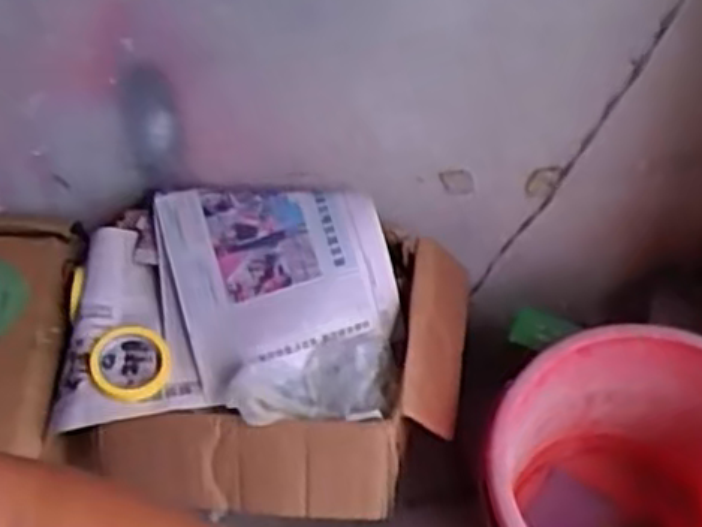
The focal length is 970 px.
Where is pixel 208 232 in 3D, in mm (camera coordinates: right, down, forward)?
(-185, -40, 1254)

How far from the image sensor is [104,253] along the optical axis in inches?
51.21

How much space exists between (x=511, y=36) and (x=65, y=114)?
56.4 cm

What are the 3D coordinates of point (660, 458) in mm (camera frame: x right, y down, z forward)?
(445, 281, 1402)

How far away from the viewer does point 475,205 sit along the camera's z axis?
133.0 centimetres

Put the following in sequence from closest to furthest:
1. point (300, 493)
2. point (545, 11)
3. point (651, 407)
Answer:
point (545, 11), point (300, 493), point (651, 407)

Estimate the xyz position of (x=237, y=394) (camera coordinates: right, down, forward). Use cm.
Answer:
(-13.6, 15.6, 115.3)

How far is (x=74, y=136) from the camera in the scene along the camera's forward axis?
1264mm

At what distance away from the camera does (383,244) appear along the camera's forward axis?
4.102ft

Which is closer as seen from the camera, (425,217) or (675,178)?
(675,178)

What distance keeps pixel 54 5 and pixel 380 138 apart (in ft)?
1.41

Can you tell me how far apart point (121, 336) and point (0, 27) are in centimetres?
40.2

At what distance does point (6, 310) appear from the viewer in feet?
4.23

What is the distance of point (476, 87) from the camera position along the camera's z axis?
118.1 centimetres

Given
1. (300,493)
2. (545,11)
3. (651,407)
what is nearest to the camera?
(545,11)

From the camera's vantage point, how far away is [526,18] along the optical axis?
109.3 centimetres

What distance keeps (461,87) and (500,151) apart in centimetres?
12.2

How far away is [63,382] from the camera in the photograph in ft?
3.97

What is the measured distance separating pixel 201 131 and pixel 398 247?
0.978ft

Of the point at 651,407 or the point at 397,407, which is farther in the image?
the point at 651,407

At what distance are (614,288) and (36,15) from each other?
858mm

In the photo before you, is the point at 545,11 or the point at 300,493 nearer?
the point at 545,11

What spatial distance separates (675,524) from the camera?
145.0 cm
